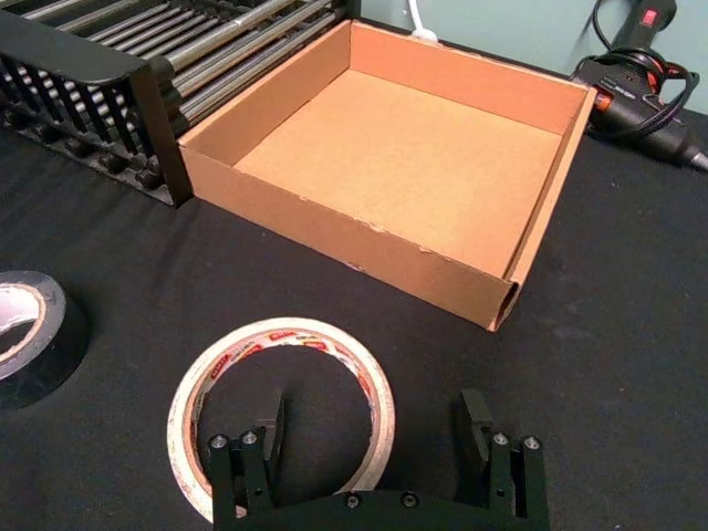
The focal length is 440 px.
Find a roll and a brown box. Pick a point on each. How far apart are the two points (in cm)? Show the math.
Roll: pixel (40, 358), depth ~ 17.8 cm
Brown box: pixel (406, 157), depth ~ 30.2 cm
Difference in the image plane ~ 20.1 cm
Depth difference = 30.2 - 17.8 = 12.4 cm
Distance = sqrt(difference in the image plane**2 + depth difference**2) = sqrt(20.1**2 + 12.4**2) = 23.6 cm
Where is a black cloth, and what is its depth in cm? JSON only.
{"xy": [593, 367], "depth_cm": 20.7}
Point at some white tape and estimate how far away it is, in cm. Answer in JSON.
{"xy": [245, 342], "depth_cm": 20.3}
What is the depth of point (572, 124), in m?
0.294
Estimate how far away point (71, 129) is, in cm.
27.7
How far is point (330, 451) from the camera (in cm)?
17.9
